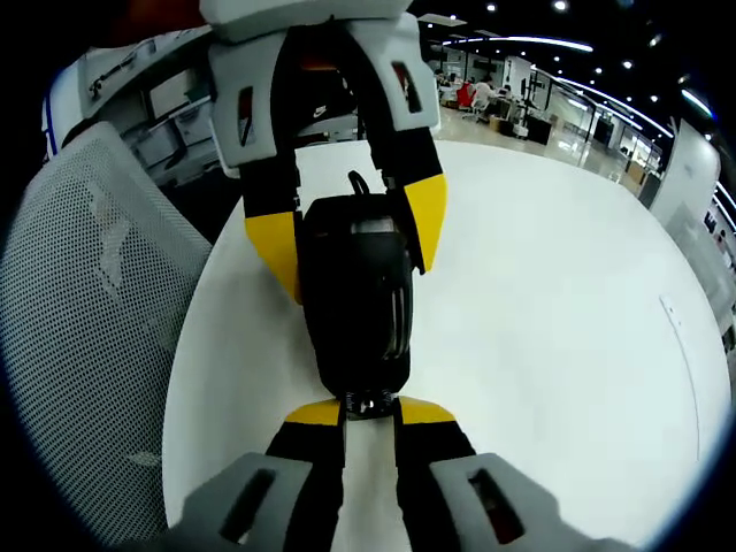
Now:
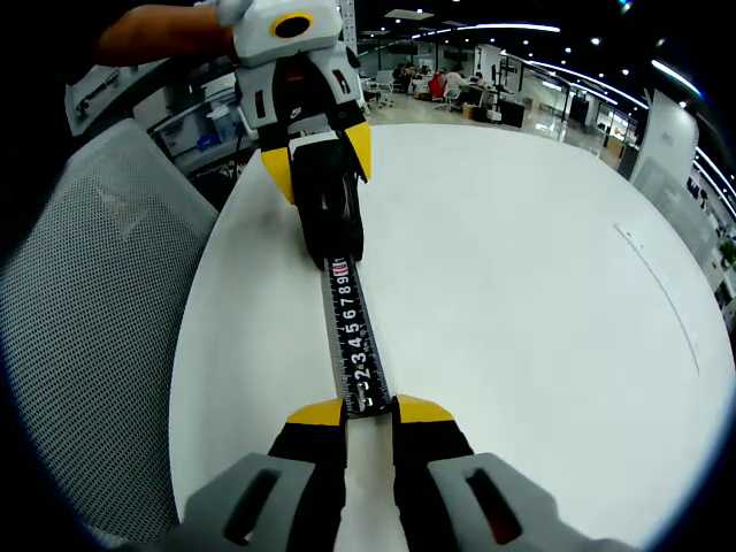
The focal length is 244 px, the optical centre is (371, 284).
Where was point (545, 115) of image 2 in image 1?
[569, 134]
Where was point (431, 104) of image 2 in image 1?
[458, 112]
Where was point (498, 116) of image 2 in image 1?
[524, 132]
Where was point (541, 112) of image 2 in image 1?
[565, 130]
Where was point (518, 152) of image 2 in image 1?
[569, 193]
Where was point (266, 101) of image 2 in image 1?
[257, 113]
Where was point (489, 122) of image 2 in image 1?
[514, 137]
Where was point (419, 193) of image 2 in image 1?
[475, 261]
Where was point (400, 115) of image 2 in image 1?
hidden
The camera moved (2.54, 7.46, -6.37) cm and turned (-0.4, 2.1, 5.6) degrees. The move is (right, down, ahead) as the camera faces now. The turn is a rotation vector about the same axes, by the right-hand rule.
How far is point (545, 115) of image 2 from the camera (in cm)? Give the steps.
Same point in image 1: (569, 134)
Lens distortion: too large to triangulate
Depth ≈ 326.9 cm
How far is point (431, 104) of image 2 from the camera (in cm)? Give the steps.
Same point in image 1: (458, 112)
Lens distortion: too large to triangulate
Depth ≈ 382.3 cm
